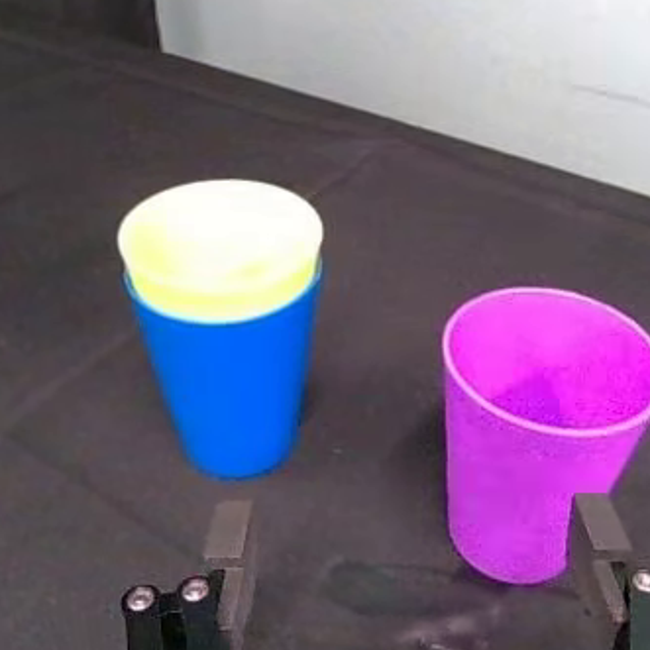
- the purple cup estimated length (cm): 8.9
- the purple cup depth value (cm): 26.1
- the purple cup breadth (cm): 5.5
